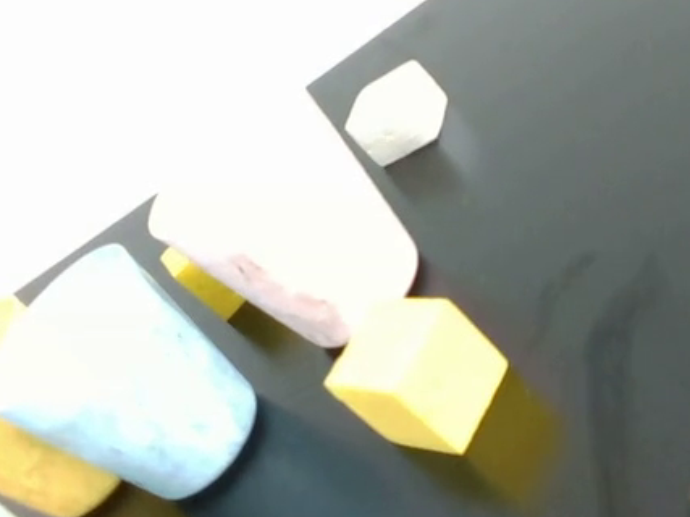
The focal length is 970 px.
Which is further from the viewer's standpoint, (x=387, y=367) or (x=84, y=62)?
(x=84, y=62)

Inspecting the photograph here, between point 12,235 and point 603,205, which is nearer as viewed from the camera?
point 603,205

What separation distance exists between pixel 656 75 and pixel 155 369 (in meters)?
0.18

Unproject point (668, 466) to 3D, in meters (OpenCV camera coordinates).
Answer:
(0.071, 0.046, 0.214)

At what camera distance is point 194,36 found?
0.52m

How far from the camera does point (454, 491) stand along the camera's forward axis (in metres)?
0.25

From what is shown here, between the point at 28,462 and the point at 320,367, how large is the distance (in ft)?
0.35

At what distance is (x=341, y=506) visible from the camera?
0.28 m

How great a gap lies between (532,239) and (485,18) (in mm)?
148

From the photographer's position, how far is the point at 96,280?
30.3 centimetres

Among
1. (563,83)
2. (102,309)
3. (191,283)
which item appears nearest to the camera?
(102,309)

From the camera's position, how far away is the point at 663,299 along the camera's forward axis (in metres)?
0.24

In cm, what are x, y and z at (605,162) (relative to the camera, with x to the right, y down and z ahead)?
(7.8, -2.9, 29.5)

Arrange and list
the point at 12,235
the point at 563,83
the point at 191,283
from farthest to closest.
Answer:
1. the point at 12,235
2. the point at 191,283
3. the point at 563,83

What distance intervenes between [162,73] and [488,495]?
36.8 cm

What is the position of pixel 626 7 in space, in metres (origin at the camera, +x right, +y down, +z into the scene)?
(0.098, -0.087, 0.343)

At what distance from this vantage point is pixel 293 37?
0.52 m

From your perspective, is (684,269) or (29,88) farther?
(29,88)

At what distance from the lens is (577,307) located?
0.26 m

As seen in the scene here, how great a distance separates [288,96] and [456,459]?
11.6 centimetres

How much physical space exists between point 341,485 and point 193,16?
1.027ft

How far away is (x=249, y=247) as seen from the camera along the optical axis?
0.927 ft

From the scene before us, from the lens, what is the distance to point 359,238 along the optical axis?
299mm
